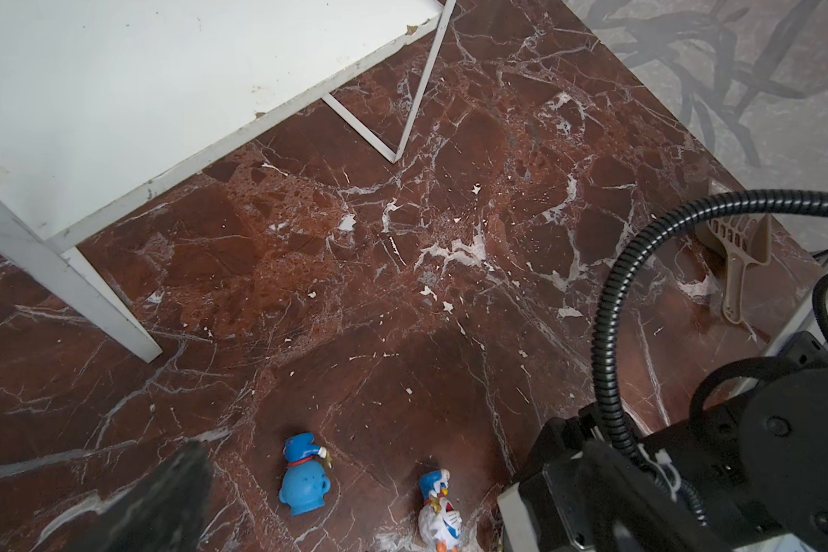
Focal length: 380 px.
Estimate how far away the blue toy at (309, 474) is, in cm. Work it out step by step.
True span ≈ 2.9 cm
Edge pixels: (285, 472), (328, 477)
Span in pixels = √((328 - 285)² + (477 - 472)²) = 43 px
Depth = focal length · true span / span in pixels = 380 · 2.9 / 43 = 25.6 cm
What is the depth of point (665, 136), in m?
0.569
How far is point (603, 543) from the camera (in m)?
0.084
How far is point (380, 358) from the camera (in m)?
0.327
